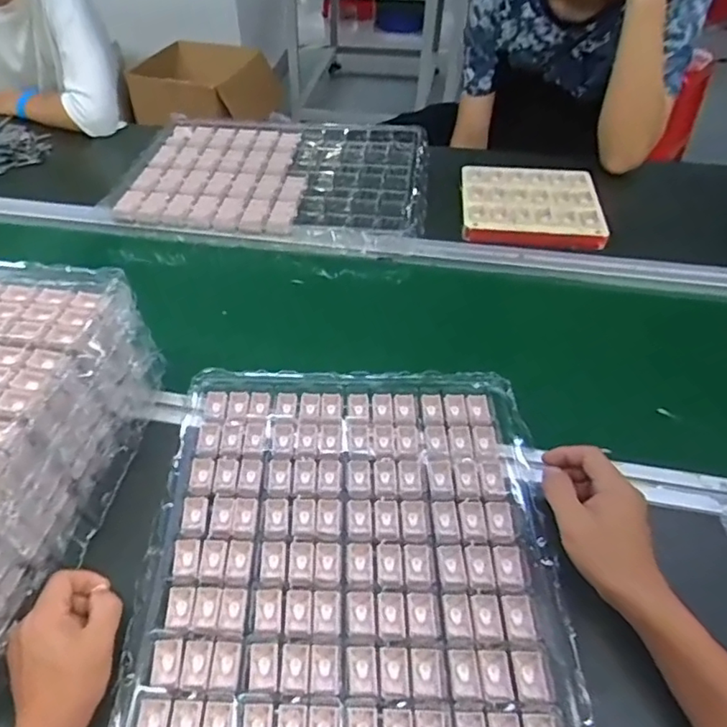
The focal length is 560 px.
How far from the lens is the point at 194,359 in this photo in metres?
0.935

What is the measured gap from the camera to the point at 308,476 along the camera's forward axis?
1.844 feet

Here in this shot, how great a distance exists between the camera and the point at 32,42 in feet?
3.632

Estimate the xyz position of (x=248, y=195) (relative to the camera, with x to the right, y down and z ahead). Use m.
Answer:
(-0.186, -0.271, 0.880)

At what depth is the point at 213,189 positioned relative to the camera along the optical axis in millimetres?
898

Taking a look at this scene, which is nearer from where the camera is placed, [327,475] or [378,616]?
[378,616]

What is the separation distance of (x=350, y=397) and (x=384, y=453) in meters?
0.077

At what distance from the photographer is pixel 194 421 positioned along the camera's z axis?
0.599 meters

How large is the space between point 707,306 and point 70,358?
2.604 feet

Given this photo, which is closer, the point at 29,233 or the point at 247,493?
the point at 247,493

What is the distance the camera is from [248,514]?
0.531m

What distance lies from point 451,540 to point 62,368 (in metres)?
0.386

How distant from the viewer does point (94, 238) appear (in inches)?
33.92

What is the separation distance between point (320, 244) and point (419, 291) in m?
0.172

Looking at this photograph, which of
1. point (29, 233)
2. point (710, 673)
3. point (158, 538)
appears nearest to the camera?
point (710, 673)

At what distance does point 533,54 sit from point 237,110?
142.9cm

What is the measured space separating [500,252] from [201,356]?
0.509 meters

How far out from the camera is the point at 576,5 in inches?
39.56

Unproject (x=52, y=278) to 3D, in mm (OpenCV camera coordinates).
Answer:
(-326, -90, 557)

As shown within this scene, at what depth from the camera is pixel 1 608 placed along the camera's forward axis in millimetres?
437

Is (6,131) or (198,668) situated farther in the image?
(6,131)

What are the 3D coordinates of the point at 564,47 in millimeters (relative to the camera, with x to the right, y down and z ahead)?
(377, -602, 1082)

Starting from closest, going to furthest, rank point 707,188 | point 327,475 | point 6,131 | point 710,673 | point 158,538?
1. point 710,673
2. point 158,538
3. point 327,475
4. point 707,188
5. point 6,131
